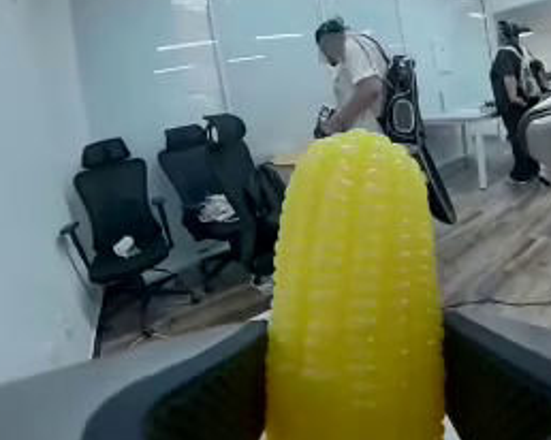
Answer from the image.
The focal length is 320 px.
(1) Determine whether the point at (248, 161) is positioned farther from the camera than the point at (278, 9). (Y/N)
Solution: N.
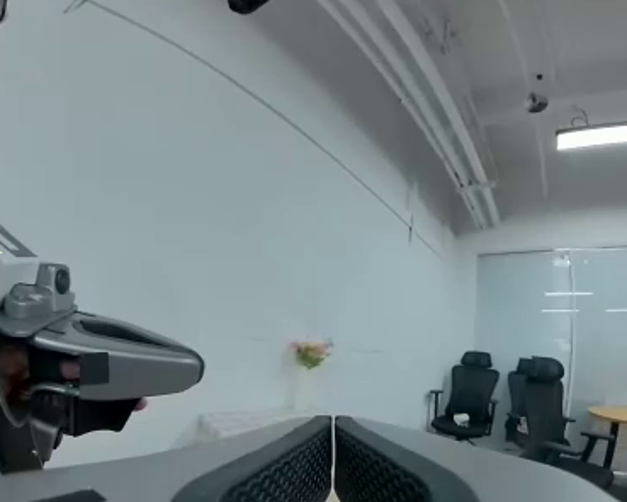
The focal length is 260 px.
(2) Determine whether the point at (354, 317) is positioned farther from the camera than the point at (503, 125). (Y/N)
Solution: N.
